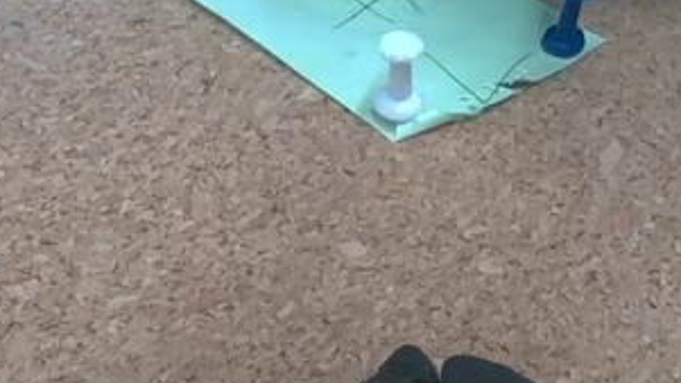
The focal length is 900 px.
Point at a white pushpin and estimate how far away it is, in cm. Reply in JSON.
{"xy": [399, 103], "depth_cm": 13.9}
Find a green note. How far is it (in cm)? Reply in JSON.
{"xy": [324, 21], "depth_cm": 15.7}
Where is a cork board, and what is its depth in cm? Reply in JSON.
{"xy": [28, 282], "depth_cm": 11.5}
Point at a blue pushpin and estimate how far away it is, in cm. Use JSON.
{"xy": [564, 39], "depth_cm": 15.7}
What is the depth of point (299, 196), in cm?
12.9
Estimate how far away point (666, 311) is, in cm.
11.9
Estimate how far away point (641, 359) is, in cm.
11.3
